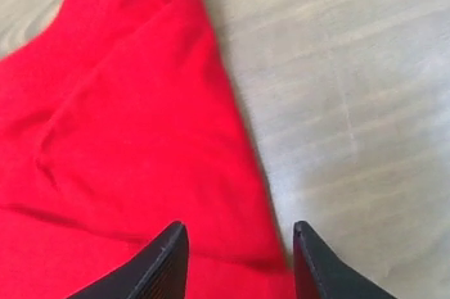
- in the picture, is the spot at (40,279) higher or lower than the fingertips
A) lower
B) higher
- A
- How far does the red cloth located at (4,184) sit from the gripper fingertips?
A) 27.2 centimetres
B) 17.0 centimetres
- B
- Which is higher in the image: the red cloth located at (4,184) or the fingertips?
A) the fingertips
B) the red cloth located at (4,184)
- B
